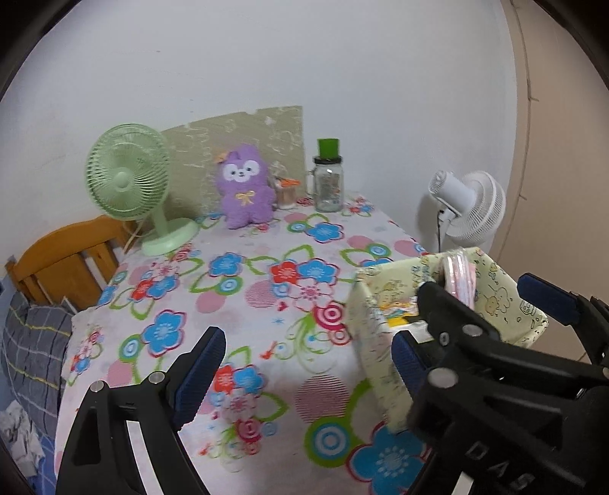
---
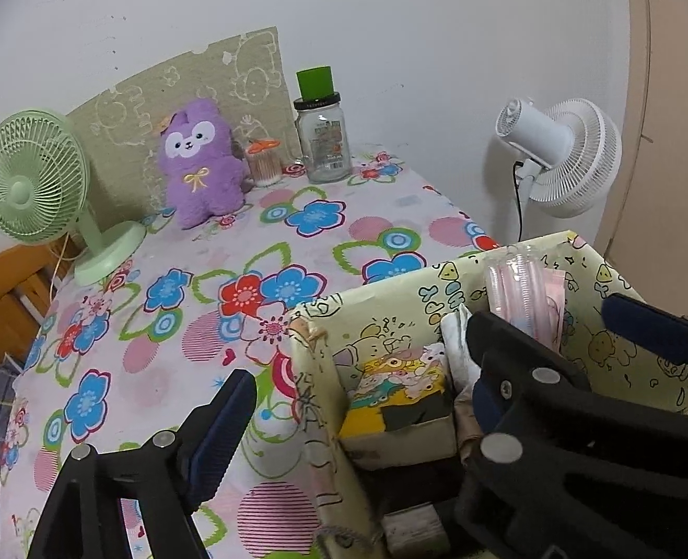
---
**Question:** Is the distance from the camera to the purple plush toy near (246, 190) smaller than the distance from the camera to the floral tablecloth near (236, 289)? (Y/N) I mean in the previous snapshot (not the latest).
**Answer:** N

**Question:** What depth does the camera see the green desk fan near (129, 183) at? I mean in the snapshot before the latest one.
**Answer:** 346 mm, roughly.

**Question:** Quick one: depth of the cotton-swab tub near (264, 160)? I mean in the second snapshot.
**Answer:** It's about 519 mm away.

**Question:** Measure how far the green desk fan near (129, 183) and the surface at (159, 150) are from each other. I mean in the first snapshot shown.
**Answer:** Estimated: 89 mm.

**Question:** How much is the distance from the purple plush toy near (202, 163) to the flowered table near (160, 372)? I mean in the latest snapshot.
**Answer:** approx 329 mm

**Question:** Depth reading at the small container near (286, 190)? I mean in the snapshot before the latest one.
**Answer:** Close to 601 mm.

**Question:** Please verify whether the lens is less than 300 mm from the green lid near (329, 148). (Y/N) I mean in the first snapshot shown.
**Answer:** N

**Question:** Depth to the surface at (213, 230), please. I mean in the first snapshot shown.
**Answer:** Looks like 568 mm.

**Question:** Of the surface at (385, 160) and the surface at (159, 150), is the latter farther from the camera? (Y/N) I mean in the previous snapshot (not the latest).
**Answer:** N

